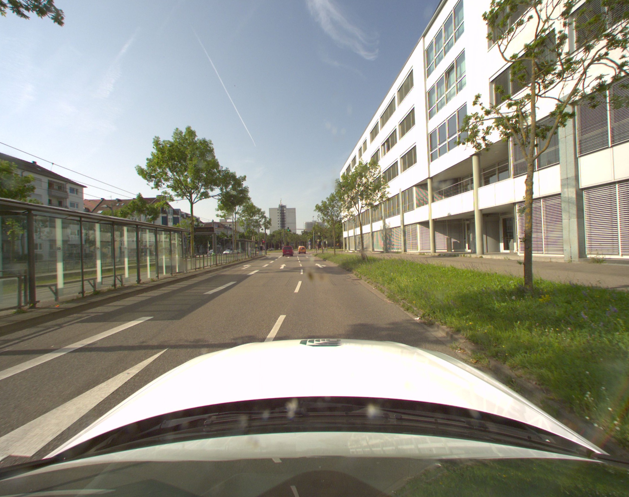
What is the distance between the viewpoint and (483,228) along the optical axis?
58.6ft

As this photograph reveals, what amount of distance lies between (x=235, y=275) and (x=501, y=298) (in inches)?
496

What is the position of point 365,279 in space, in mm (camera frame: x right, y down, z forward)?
(2361, 1396, 11454)

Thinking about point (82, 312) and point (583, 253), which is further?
point (583, 253)

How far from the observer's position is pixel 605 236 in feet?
30.7

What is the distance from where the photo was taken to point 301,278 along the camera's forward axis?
12.6 m

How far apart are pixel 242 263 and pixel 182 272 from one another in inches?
464

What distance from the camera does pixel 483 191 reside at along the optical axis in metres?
15.0

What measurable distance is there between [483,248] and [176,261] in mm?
20293

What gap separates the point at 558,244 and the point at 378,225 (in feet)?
76.7

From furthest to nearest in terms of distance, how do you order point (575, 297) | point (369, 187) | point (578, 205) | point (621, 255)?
point (369, 187) > point (578, 205) > point (621, 255) > point (575, 297)

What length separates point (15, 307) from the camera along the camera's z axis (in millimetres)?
5677

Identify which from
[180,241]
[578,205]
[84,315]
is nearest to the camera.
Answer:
[84,315]

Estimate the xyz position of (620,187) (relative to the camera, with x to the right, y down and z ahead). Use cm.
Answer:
(1101, -217, 886)

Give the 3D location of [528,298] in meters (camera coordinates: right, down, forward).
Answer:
(4.27, 0.98, 4.98)

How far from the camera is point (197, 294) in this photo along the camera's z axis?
27.7ft

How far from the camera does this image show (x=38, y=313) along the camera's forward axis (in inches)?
222

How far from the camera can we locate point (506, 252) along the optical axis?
54.0 feet

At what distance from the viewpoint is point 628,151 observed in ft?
27.7

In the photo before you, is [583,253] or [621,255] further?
[583,253]

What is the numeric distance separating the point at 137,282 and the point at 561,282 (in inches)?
544

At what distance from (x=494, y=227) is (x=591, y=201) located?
7.84 m

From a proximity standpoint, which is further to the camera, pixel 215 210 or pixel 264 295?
pixel 215 210
